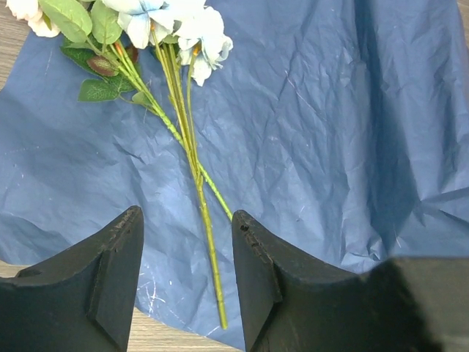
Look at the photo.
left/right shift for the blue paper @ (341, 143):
185 millimetres to the right
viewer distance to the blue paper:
383 millimetres
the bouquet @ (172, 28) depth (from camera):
279 millimetres
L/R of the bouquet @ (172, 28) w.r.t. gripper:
Left
